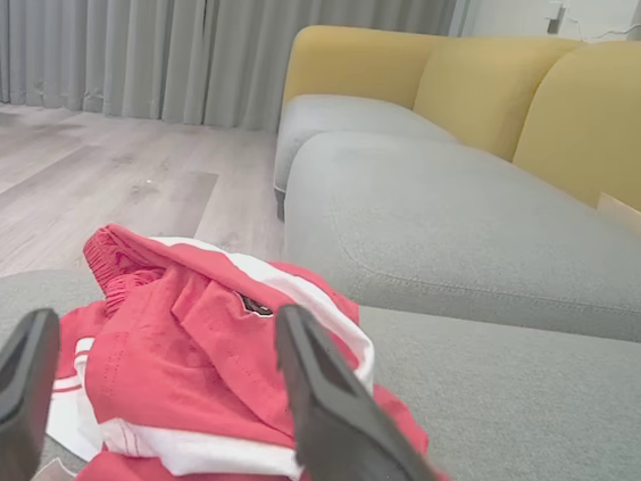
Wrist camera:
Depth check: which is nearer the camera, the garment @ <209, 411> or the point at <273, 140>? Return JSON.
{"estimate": "garment @ <209, 411>"}
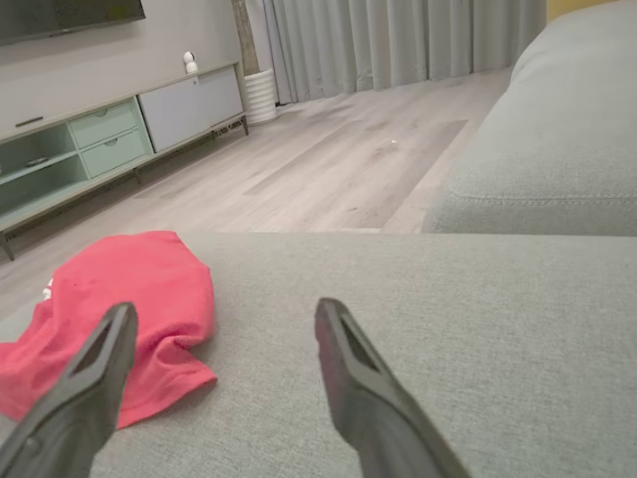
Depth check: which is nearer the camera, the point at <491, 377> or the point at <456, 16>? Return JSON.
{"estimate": "point at <491, 377>"}
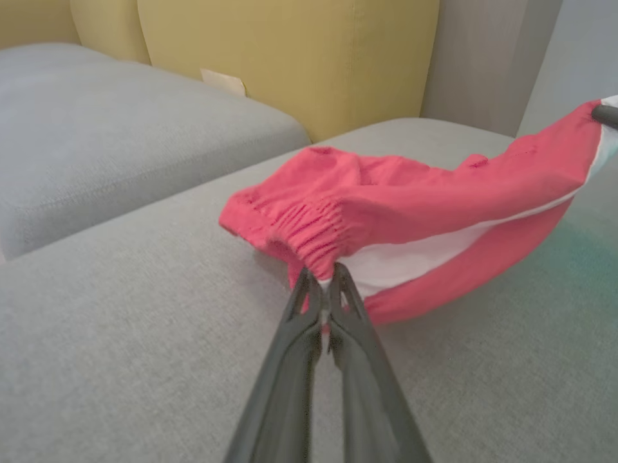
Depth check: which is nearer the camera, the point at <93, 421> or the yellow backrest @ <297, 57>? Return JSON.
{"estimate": "point at <93, 421>"}
